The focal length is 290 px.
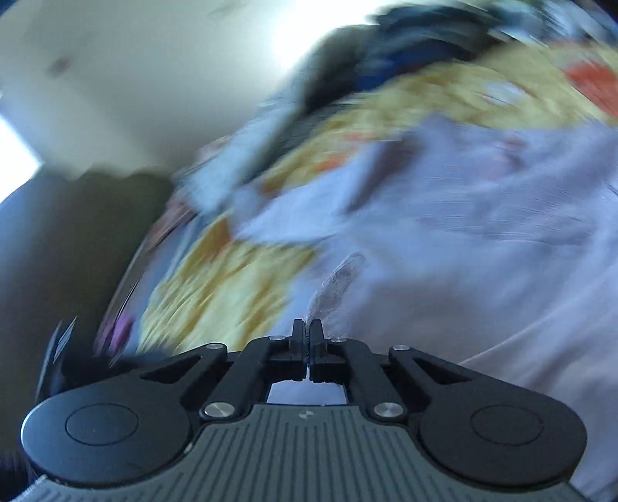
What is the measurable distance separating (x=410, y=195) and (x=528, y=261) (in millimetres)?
133

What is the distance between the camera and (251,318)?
0.300 meters

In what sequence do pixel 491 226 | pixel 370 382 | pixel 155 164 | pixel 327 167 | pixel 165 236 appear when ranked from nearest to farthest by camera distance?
pixel 370 382, pixel 491 226, pixel 327 167, pixel 165 236, pixel 155 164

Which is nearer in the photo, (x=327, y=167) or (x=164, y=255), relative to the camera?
(x=327, y=167)

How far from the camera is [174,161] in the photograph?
1.900 m

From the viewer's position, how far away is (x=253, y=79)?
156.2 cm

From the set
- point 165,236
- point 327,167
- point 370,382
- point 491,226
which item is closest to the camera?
point 370,382

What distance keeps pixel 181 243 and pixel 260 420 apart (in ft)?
2.833

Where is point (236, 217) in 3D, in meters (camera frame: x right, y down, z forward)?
(-0.125, -0.074, 0.505)

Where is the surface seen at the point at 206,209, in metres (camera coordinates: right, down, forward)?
(-0.299, -0.150, 0.821)

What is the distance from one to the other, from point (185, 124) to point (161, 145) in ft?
0.865

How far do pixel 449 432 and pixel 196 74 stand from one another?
2045mm

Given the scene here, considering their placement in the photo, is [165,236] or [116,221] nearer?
[165,236]

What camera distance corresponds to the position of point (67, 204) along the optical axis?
102.4 cm

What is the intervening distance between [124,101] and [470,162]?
2.212m

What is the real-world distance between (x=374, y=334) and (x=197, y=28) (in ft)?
6.537

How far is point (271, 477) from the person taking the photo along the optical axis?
0.037 m

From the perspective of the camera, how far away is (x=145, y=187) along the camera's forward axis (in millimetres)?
1538

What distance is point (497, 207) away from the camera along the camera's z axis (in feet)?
0.586

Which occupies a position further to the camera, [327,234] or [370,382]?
[327,234]

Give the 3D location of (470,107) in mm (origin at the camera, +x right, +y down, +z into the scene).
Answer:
(197, -180, 267)

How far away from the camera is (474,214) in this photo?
0.627 feet

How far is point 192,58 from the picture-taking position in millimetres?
1417
